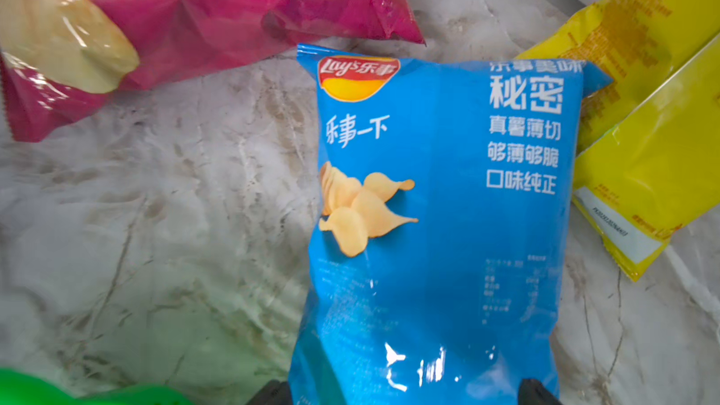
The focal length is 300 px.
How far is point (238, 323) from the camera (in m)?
0.197
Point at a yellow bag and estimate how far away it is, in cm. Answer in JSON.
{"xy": [715, 114], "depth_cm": 13.9}
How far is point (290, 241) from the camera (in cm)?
20.4
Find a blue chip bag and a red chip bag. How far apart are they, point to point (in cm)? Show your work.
Blue chip bag: at (447, 150), depth ≈ 13.1 cm
Red chip bag: at (100, 27), depth ≈ 15.0 cm
Gap in the image plane ≈ 18.2 cm
Depth gap = 15.0 - 13.1 = 1.9 cm
Straight-line distance = √(gap in the image plane² + depth gap²) = √(18.2² + 1.9²) = 18.3 cm
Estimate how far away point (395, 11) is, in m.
0.188
